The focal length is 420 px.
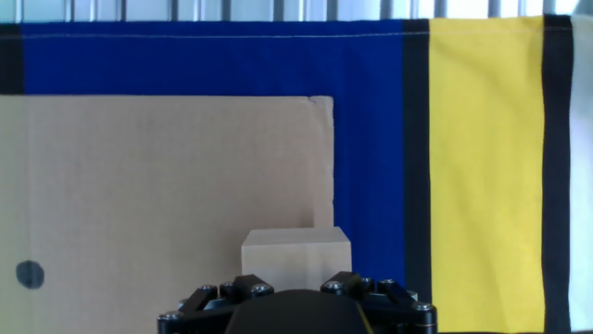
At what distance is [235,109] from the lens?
1.020ft

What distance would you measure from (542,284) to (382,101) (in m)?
0.180

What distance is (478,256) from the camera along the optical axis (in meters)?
0.312

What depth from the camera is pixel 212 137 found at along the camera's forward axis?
311mm

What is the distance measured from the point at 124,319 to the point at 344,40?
26.6 cm

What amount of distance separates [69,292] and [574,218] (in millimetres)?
380

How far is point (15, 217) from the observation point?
316 millimetres

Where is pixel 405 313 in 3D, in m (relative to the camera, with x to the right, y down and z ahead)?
(0.034, 0.045, 0.134)

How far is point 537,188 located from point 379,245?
0.403 feet

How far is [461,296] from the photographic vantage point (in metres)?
0.314

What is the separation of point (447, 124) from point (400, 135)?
0.035 meters

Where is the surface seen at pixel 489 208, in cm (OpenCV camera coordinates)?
(14.0, 2.6, 31.0)

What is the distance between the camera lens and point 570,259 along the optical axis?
0.310m

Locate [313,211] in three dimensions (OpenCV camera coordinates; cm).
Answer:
(1.0, 2.9, 31.1)

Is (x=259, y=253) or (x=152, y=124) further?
(x=152, y=124)

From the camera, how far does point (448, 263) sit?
1.028 feet

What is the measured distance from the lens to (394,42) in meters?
0.308

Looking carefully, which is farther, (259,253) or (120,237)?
(120,237)

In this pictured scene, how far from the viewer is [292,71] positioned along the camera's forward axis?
12.27 inches

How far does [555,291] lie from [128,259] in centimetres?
31.9
